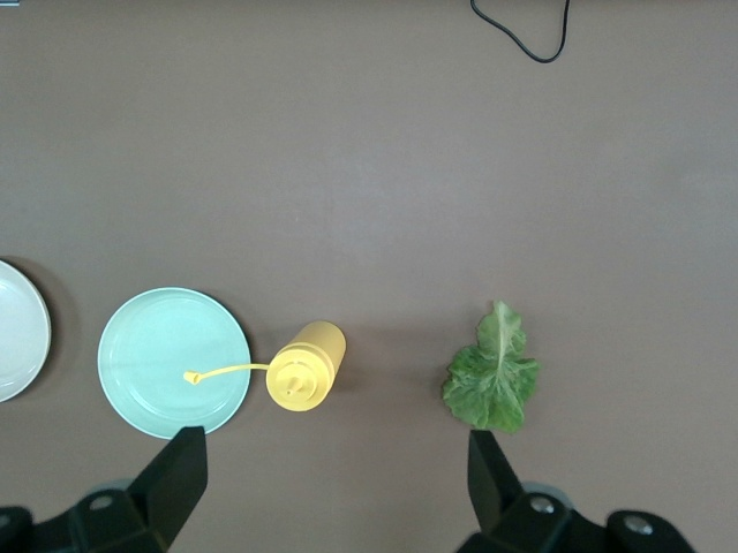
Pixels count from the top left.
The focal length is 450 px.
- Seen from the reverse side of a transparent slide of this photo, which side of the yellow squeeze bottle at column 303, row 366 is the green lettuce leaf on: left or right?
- left
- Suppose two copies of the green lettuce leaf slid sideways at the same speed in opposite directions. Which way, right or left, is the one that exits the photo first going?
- right
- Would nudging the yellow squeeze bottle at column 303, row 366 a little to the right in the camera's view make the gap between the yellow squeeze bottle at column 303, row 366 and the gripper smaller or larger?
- smaller
